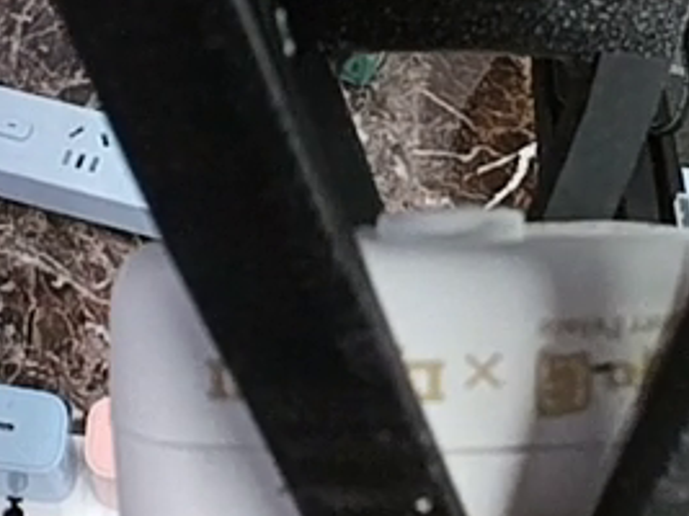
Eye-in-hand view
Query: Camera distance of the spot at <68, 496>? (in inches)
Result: 11.7 inches from the camera.
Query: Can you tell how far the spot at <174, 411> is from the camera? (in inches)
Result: The camera is 2.6 inches from the spot at <174, 411>.
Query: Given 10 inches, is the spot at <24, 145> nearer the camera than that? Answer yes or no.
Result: no
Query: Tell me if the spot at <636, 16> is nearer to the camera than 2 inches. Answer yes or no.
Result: no
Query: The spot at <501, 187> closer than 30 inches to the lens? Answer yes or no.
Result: yes
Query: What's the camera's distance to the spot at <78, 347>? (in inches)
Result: Around 14.2 inches.
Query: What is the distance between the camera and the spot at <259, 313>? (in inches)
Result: Maybe 2.1 inches.
